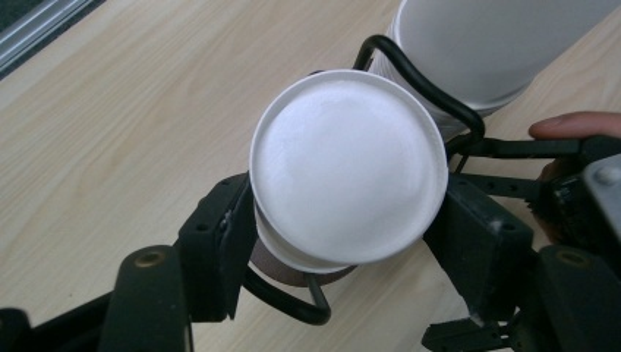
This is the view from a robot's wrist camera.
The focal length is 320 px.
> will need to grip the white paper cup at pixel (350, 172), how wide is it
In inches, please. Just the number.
2.0
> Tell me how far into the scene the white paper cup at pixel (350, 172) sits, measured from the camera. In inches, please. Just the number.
3.3
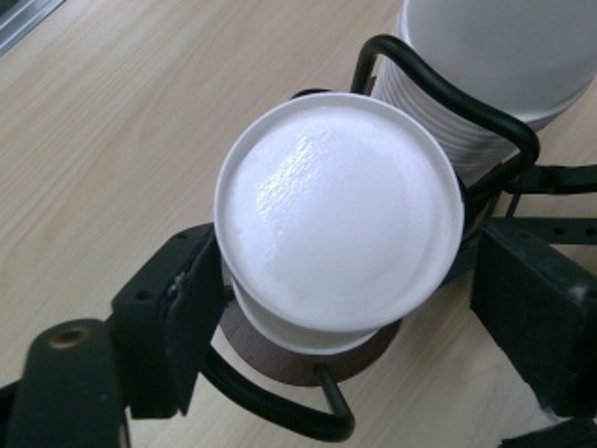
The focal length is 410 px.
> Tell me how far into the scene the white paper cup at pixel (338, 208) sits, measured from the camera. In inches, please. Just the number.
3.9
